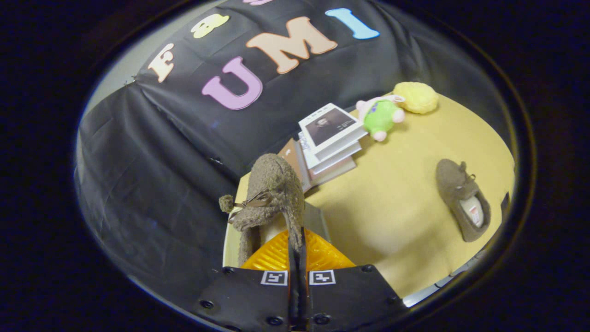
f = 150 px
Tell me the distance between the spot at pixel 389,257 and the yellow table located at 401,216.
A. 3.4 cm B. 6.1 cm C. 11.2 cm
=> C. 11.2 cm
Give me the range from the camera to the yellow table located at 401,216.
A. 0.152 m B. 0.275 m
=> B. 0.275 m
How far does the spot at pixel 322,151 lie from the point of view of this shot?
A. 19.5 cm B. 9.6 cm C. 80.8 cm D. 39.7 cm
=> D. 39.7 cm
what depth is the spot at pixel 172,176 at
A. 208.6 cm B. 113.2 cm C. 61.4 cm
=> C. 61.4 cm
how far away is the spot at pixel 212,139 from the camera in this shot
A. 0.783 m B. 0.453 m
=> A. 0.783 m
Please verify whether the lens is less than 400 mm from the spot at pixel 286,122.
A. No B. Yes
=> A. No
